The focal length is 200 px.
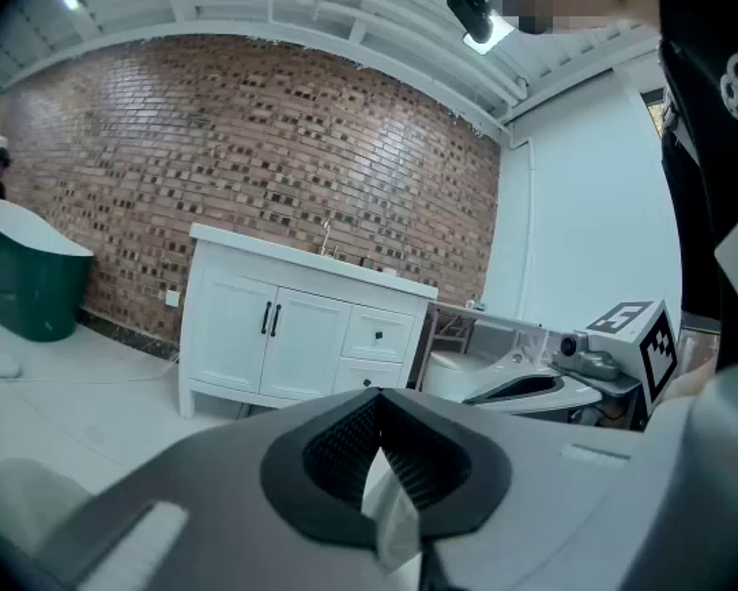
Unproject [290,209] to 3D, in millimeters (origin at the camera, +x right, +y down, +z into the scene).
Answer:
(-475, -518, 1147)

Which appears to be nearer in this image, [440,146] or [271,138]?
[271,138]

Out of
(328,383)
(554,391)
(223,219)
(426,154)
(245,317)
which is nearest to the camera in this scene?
(554,391)

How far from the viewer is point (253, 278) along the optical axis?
0.715 metres

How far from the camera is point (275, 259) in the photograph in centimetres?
73.1

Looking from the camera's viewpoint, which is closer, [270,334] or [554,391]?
[554,391]

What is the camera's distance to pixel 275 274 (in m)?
0.738

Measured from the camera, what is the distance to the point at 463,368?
1.030m

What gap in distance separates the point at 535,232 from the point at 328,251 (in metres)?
1.542

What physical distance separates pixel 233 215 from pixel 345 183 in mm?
714

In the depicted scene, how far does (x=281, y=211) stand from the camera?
3.711ft

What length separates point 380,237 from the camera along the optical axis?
1342 mm

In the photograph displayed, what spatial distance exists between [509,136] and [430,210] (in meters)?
1.359

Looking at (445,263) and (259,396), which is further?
(445,263)

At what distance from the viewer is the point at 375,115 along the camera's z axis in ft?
4.022

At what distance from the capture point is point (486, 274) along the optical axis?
5.525 ft

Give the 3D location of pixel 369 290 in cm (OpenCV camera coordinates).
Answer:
(0.3, -2.0, 84.9)

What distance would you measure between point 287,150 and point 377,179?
2.026 ft

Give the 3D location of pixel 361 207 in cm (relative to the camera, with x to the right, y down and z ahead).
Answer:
(-5.3, -57.5, 127.9)

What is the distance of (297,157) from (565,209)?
1.878m

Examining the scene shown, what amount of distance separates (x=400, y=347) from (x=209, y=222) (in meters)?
1.276

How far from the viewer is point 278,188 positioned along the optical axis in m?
1.107

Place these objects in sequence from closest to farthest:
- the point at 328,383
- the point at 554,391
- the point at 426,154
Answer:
the point at 554,391 < the point at 328,383 < the point at 426,154
